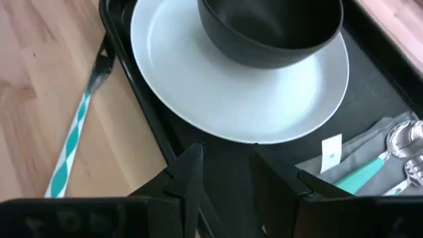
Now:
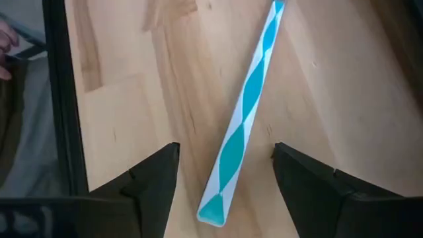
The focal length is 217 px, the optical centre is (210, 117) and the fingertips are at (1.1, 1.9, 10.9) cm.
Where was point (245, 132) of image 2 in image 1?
[68, 165]
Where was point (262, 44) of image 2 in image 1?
[77, 117]
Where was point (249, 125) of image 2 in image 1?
[70, 161]
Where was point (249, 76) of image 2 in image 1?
[70, 134]
